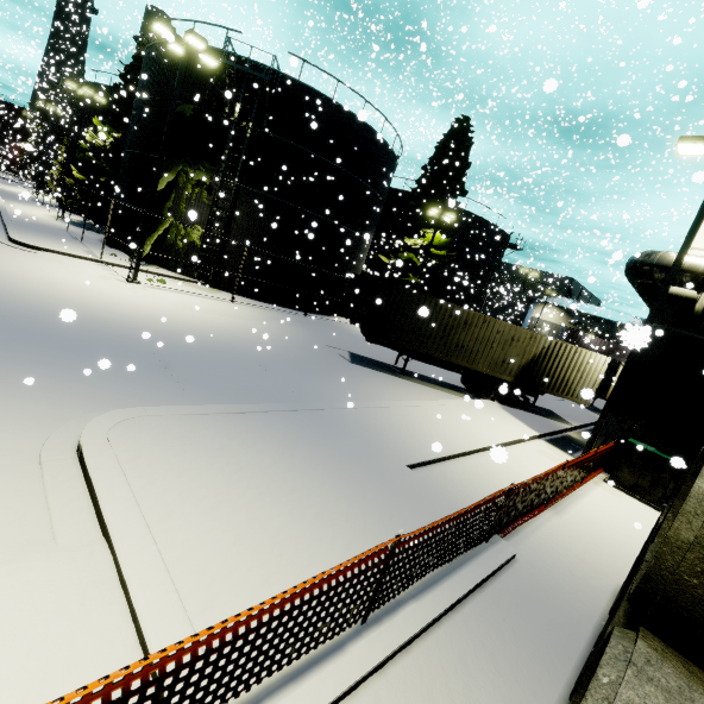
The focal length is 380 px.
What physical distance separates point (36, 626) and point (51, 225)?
100 feet

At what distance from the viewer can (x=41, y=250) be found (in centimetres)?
1692

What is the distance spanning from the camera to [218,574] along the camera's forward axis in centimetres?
406

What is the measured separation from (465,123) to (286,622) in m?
35.8

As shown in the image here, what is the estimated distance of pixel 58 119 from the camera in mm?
50068

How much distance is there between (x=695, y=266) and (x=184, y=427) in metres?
13.7

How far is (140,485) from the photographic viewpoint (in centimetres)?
493

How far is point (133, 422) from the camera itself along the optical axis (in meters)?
6.23

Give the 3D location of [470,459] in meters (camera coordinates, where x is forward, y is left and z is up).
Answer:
(9.90, -3.07, -2.79)

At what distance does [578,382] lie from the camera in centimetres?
1708

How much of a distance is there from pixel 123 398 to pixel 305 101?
19977 millimetres

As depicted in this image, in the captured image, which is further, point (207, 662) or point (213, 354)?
point (213, 354)

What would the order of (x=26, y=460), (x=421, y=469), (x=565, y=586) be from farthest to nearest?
(x=421, y=469)
(x=565, y=586)
(x=26, y=460)

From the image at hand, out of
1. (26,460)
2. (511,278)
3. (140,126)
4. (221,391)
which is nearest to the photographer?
(26,460)

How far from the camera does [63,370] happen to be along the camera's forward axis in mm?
7667

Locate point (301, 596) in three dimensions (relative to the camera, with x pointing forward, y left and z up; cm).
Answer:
(305, 40, -193)

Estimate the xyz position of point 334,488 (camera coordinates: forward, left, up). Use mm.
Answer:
(6311, 281, -2240)

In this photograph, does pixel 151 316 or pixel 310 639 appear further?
pixel 151 316

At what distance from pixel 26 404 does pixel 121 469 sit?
2.57 m

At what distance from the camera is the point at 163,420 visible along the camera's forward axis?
21.6 feet

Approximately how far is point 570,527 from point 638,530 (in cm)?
244

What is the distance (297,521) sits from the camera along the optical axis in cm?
526

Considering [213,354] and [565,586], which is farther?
[213,354]
